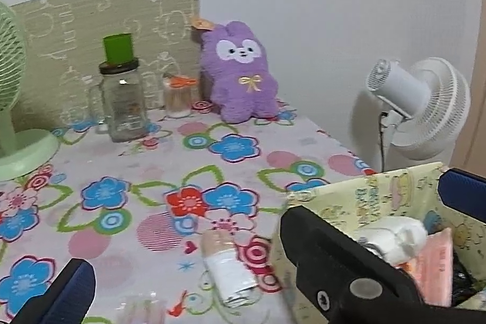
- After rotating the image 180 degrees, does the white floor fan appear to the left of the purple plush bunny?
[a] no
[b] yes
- b
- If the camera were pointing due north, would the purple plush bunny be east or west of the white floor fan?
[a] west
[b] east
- a
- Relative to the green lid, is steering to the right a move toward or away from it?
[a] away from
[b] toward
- a
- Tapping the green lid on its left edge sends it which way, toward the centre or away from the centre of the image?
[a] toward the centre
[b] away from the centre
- a
